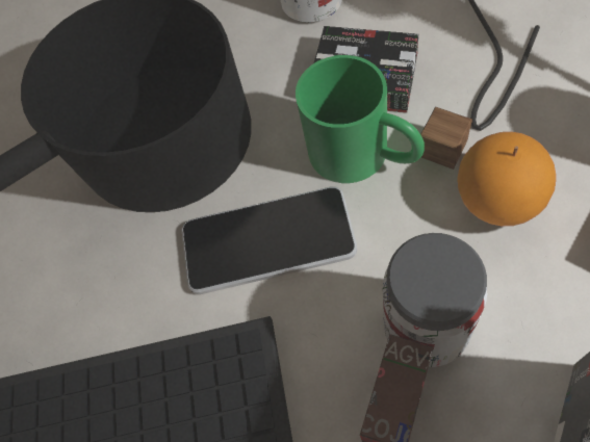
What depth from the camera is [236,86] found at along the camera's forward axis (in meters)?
0.490

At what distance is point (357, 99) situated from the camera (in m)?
0.510

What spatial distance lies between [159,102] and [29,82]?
120 millimetres

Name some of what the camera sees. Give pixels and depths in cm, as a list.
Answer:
- jar [434,294]: 34.6 cm
- box [395,397]: 34.8 cm
- keyboard [112,441]: 42.5 cm

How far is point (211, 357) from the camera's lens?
0.441m

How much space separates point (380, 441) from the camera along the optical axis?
33.9 cm

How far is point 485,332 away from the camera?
43.4 cm

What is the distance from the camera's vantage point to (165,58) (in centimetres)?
58.3

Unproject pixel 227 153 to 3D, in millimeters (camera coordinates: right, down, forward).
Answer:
(-57, -58, 505)

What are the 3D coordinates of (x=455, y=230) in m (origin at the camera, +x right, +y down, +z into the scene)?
(0.132, 0.008, 0.475)

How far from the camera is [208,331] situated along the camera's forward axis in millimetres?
453

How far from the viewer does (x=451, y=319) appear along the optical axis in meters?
0.338
